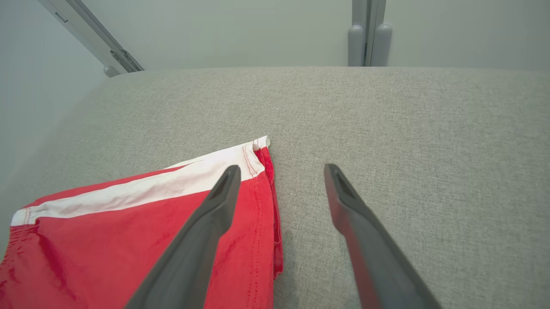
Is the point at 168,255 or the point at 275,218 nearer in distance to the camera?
the point at 168,255

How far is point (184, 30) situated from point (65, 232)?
2.413ft

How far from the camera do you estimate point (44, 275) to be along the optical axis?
199 mm

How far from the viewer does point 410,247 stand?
159mm

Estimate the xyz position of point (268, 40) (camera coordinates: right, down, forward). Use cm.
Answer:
(-2.1, -35.5, 66.4)

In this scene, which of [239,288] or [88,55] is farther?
[88,55]

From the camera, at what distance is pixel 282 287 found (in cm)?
16.7

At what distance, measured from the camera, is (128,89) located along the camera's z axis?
0.43 metres

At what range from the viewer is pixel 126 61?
37.43 inches

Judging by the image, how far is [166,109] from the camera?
0.34 meters

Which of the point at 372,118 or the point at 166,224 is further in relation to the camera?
the point at 372,118

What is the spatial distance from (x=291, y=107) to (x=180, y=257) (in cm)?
23.4

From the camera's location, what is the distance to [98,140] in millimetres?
346

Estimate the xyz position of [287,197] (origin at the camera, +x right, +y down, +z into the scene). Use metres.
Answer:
(0.012, 0.042, 0.203)

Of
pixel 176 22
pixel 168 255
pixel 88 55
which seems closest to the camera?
pixel 168 255

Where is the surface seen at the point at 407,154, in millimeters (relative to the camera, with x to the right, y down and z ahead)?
(124, 0, 199)

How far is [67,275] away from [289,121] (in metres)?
0.28

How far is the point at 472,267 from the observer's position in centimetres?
14.3

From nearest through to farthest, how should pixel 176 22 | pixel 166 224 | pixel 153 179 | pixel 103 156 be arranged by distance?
1. pixel 166 224
2. pixel 153 179
3. pixel 103 156
4. pixel 176 22

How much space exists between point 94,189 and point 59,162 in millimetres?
192

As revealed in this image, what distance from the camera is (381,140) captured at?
0.21m

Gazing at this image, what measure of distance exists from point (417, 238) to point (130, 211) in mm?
266

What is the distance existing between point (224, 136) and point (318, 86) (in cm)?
14.2
